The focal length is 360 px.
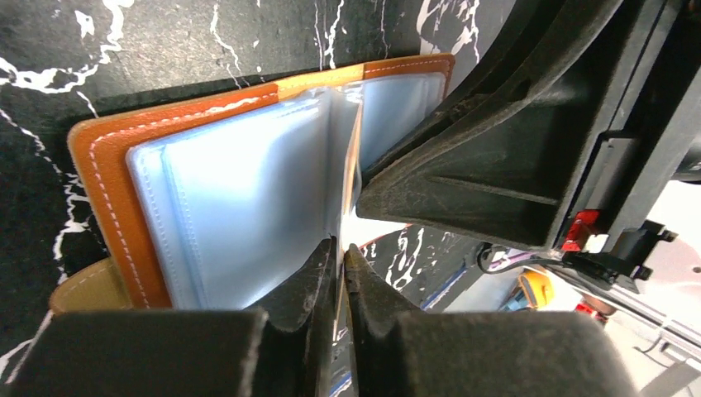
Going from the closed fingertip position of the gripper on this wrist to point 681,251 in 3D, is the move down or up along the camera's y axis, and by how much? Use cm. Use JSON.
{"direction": "down", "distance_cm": 3.1}

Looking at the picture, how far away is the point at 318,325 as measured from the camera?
0.231ft

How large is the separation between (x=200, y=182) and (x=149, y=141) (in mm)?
19

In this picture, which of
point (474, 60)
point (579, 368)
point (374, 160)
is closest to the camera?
point (579, 368)

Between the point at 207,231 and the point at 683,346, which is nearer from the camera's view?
the point at 207,231

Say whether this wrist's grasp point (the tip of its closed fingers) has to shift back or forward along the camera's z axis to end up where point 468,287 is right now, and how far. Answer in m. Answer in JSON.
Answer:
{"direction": "forward", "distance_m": 0.318}

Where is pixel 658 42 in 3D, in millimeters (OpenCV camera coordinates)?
(86, -43, 96)

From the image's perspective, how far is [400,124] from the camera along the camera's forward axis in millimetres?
166

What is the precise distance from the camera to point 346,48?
13.3cm

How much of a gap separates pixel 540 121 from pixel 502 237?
0.048 metres

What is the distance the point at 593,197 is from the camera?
0.420 ft

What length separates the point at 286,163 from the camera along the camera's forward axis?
128 mm

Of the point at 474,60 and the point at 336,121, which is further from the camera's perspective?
the point at 474,60

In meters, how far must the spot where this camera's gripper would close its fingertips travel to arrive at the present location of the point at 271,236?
0.028

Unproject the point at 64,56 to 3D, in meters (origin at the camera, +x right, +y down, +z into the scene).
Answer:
(-0.061, -0.032, 0.077)

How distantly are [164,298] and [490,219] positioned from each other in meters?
0.128

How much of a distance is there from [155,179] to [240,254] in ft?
0.146

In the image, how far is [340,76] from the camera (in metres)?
0.133

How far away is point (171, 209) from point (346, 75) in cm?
7.8

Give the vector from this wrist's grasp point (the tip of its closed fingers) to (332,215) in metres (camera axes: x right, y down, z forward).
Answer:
(-0.003, -0.012, 0.006)

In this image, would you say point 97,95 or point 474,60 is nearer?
point 97,95

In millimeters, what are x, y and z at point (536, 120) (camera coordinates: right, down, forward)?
(67, -28, 123)

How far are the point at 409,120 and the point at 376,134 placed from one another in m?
0.022

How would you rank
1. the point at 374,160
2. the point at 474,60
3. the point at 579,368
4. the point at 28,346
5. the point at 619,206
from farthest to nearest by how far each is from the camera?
the point at 474,60, the point at 374,160, the point at 619,206, the point at 28,346, the point at 579,368

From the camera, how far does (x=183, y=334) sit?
0.032 meters

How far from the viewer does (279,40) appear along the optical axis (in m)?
0.112

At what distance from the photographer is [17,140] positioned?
0.078 meters
